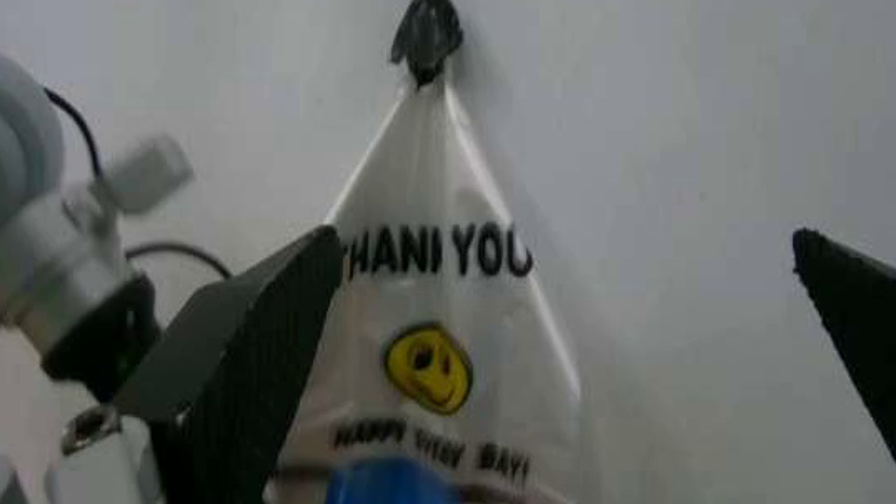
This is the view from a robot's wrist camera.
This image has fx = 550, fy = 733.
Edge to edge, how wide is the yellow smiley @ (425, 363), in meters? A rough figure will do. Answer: Best guess: 0.09 m.
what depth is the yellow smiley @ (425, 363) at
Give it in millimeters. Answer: 528 mm or so.
